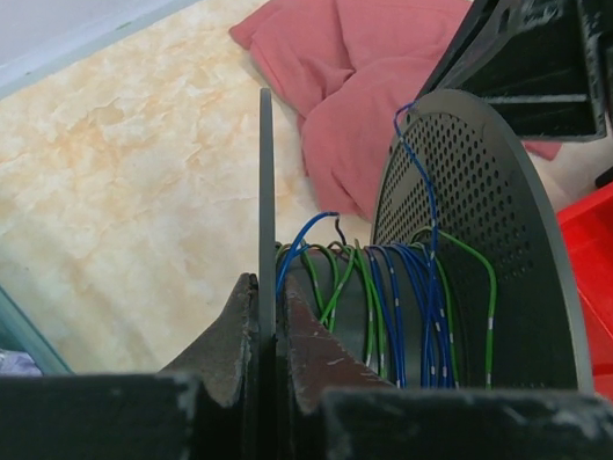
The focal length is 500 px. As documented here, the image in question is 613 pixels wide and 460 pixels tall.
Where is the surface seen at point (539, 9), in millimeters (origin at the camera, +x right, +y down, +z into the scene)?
(76, -72, 168)

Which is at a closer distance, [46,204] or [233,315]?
[233,315]

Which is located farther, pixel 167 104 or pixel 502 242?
pixel 167 104

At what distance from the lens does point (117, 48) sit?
1.716 ft

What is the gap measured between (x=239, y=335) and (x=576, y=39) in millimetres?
158

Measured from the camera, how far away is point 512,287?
13.8 centimetres

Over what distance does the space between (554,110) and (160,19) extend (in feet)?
1.532

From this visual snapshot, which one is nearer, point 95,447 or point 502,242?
point 95,447

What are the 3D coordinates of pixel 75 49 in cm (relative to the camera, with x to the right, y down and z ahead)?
(-25.3, -19.8, 52.5)

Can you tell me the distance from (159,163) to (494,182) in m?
0.388

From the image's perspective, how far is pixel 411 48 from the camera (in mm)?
526

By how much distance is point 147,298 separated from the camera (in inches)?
17.04

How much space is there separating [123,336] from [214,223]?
5.04 inches

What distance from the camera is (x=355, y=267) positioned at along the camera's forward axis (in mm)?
173

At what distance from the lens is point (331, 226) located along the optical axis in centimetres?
46.4

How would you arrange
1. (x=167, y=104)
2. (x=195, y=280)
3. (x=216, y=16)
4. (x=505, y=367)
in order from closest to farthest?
1. (x=505, y=367)
2. (x=195, y=280)
3. (x=167, y=104)
4. (x=216, y=16)

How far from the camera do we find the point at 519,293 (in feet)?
0.443

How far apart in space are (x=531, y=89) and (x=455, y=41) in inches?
1.47

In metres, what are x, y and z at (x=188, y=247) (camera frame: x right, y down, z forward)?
(-0.108, 0.016, 0.450)

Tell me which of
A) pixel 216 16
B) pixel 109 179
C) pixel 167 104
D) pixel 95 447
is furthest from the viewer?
pixel 216 16

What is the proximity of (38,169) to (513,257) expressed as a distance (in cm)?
46.5

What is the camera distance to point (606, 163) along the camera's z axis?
49.6 cm

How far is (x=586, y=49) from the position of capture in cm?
17.1
